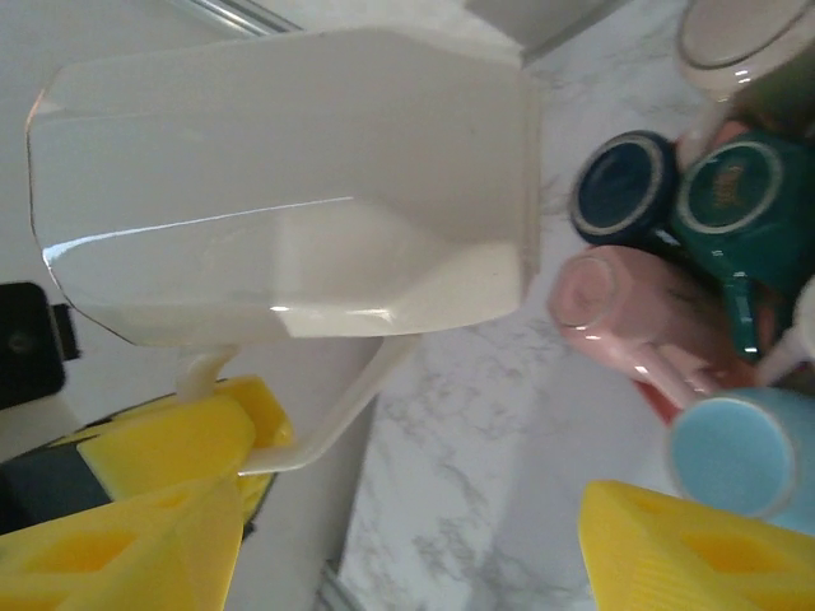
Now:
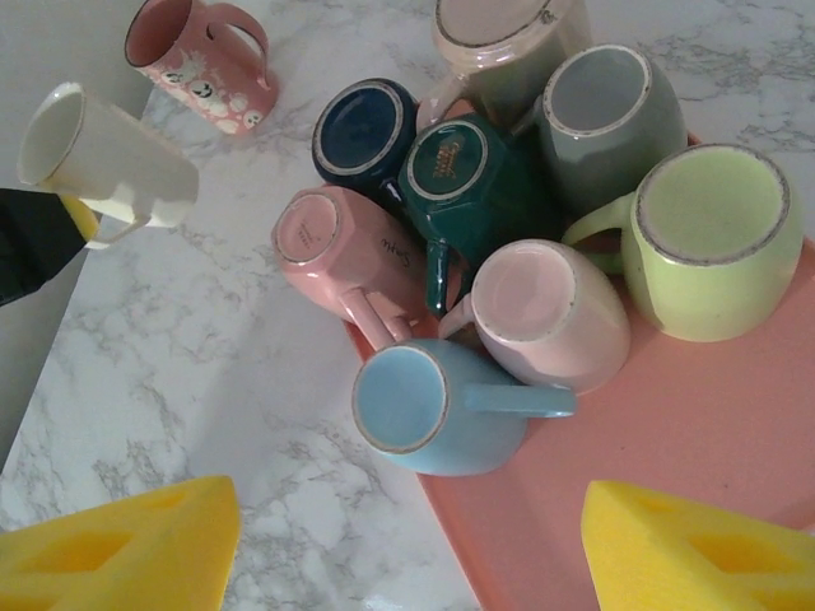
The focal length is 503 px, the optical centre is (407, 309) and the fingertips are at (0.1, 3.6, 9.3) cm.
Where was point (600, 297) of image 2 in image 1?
out of view
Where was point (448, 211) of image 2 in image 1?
[742, 241]
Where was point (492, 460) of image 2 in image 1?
out of view
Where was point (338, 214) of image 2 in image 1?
[612, 272]
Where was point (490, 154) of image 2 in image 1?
[785, 166]
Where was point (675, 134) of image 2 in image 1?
out of view
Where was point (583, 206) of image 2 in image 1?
out of view
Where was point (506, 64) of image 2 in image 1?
[779, 67]
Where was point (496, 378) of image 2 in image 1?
out of view
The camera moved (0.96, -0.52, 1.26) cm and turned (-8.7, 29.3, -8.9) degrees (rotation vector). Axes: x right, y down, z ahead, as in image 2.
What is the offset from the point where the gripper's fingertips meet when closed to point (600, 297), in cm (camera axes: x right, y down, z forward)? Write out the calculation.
Match in image 1: out of view, so can't triangulate
Depth by eye: about 24.6 cm
Right of the camera = (x - centre x) * depth / focal length = (600 - 407) * 24.6 / 503 = 9.4 cm
Down from the camera = (y - centre y) * depth / focal length = (297 - 309) * 24.6 / 503 = -0.6 cm
Offset = (right, down, depth) - fingertips = (9.4, -0.6, 24.6) - (0.1, 3.6, 9.3) = (9.3, -4.2, 15.3) cm
If I closed now, would that point be between the fingertips? no
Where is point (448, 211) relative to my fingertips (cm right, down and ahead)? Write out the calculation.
Match in image 1: (742, 241)
Lens distortion: small, but there's too little parallax to triangulate reliably
Depth by eye: about 26.6 cm
Right of the camera = (x - centre x) * depth / focal length = (448 - 407) * 26.6 / 503 = 2.2 cm
Down from the camera = (y - centre y) * depth / focal length = (211 - 309) * 26.6 / 503 = -5.2 cm
Offset = (right, down, depth) - fingertips = (2.2, -5.2, 26.6) - (0.1, 3.6, 9.3) = (2.1, -8.8, 17.3) cm
If I closed now, would that point be between the fingertips? no
